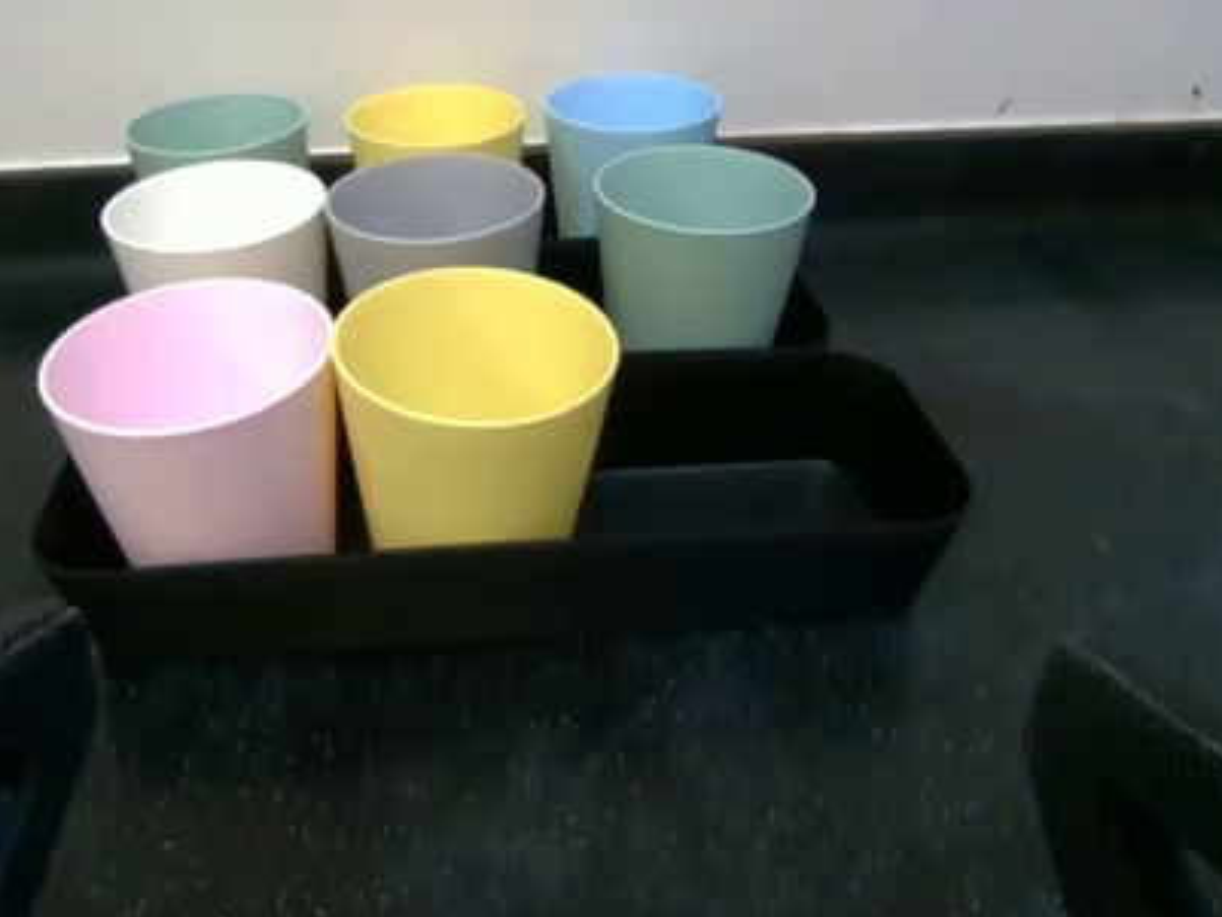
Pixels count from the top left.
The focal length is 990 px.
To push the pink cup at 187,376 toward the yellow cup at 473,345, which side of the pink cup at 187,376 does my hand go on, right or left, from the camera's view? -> left
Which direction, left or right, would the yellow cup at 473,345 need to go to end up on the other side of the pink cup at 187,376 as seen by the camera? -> left
